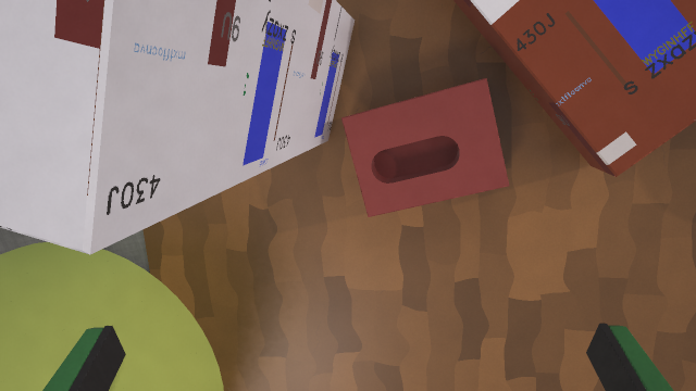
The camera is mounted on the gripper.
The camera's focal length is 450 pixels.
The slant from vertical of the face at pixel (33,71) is 90°.
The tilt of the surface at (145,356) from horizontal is 90°.
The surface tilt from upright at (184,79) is 0°.
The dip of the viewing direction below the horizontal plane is 74°.
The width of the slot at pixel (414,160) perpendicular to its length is 16 millimetres.
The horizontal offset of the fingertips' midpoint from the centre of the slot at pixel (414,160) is 27 millimetres.
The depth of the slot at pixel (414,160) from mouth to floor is 14 millimetres.
